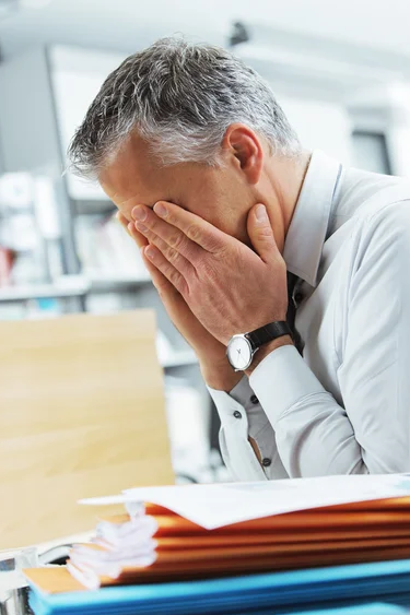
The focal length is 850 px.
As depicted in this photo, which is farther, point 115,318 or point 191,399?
point 191,399

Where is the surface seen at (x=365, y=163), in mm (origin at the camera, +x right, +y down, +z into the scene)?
(1284, -1153, 6769)

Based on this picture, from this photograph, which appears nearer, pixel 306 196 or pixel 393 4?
pixel 306 196

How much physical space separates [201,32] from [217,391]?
4487 millimetres

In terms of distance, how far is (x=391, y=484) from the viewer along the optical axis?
446 mm

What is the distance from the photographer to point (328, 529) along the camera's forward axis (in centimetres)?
38

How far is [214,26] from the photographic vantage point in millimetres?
5193

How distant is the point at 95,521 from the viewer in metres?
1.15

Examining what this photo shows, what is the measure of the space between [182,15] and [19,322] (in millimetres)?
4217

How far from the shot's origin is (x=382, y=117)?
686cm

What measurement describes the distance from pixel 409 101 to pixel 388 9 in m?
1.48

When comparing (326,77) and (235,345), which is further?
(326,77)

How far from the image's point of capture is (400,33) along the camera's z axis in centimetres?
583

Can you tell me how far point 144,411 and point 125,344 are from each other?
0.11 metres

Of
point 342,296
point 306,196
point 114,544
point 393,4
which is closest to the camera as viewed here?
point 114,544

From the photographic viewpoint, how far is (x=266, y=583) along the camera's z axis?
1.14 ft

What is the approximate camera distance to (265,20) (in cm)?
523

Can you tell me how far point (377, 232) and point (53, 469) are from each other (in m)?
0.53

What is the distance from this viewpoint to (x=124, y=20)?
481 cm

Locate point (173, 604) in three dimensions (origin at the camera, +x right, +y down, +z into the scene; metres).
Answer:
(-0.01, 0.12, 0.34)

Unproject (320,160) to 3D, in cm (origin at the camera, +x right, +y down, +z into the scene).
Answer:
(16, -20, 116)

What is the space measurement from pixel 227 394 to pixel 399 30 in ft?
17.0

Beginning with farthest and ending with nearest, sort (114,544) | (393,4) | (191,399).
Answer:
(393,4), (191,399), (114,544)
